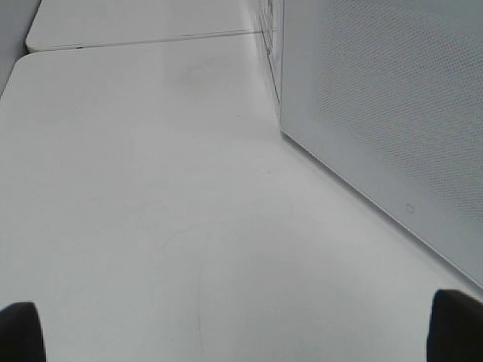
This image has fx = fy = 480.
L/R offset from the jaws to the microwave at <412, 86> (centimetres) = 13.6 right
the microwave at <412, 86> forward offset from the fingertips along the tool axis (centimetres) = 25.8
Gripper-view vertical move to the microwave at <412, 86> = up
